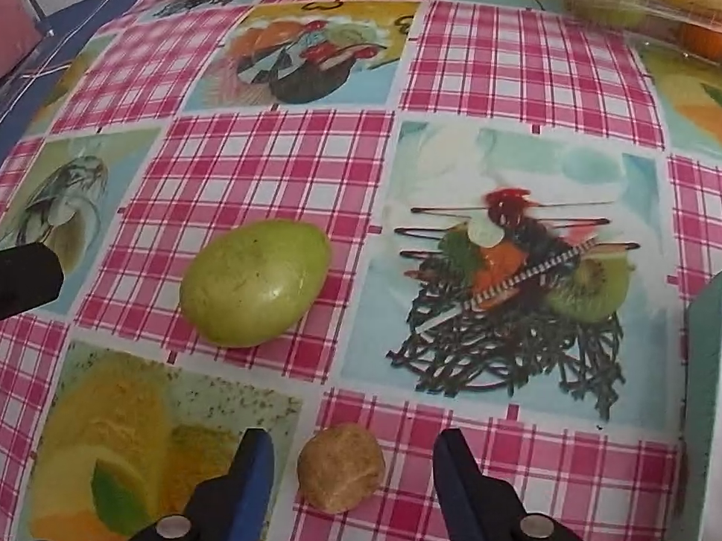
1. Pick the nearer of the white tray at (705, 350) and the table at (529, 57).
The white tray
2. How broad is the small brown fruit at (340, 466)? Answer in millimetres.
26 millimetres
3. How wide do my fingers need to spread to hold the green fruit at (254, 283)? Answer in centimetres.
5.1 centimetres
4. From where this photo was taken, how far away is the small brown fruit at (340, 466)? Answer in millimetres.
119 millimetres
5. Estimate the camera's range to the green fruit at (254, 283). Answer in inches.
5.3 inches
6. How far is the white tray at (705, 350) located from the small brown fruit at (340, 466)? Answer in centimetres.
11.7 centimetres
